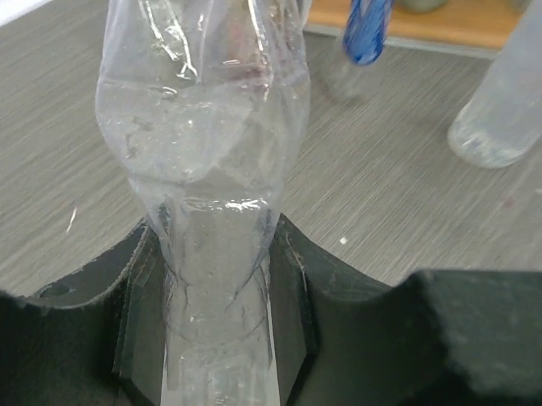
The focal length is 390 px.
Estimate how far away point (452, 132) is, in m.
0.358
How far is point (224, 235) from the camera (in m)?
0.092
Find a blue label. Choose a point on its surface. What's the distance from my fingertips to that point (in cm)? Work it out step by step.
Where the fingertips would meet: at (219, 220), depth ≈ 14.9 cm
Blue label: at (372, 4), depth ≈ 30.4 cm
Ahead = object depth - fingertip depth = 30.4 - 14.9 = 15.5 cm
Right of the fingertips ≈ 11.8 cm
Down from the fingertips ≈ -15.2 cm
Straight-line distance = √(ahead² + right² + down²) = √(15.5² + 11.8² + (-15.2)²) = 24.7 cm
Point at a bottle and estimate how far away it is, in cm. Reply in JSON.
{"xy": [497, 126], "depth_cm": 31.8}
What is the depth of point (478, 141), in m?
0.337
